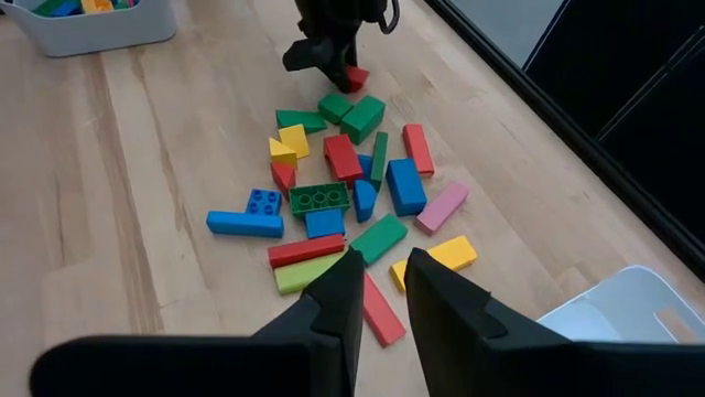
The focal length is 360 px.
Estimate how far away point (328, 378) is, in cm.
4.6
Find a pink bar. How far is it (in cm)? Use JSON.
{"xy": [438, 210], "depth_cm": 40.2}
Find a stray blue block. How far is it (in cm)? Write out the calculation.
Location: (404, 183)
Edges: (398, 160), (413, 214)
Size in the image = √((413 - 398)² + (214 - 160)²) = 56 px
True size ≈ 6.5 cm
Depth = focal length × true size / size in the image = 360 × 6.5 / 56 = 41.8 cm
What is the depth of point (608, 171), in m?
0.454
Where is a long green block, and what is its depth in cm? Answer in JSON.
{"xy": [297, 275], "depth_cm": 34.7}
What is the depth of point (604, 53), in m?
1.343
